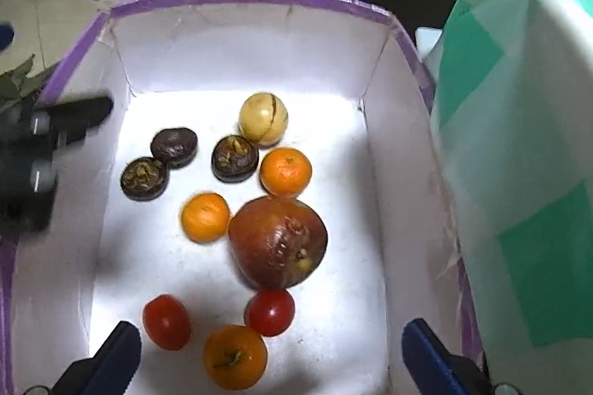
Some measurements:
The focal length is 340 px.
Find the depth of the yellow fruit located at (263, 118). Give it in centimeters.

25.5

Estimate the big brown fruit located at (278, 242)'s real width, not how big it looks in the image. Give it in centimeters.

6.3

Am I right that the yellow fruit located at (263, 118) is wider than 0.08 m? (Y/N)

N

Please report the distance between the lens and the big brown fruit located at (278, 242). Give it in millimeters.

206

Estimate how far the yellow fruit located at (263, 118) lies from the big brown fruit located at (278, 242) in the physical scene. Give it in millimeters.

108

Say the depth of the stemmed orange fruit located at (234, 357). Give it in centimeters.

21.4

